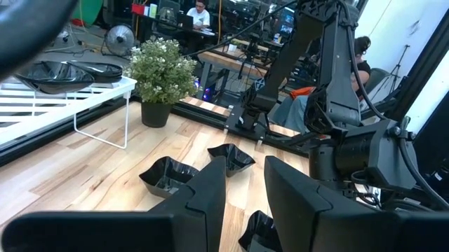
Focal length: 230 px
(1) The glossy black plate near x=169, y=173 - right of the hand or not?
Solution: No
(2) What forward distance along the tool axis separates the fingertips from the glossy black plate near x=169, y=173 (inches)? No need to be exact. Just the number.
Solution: 11
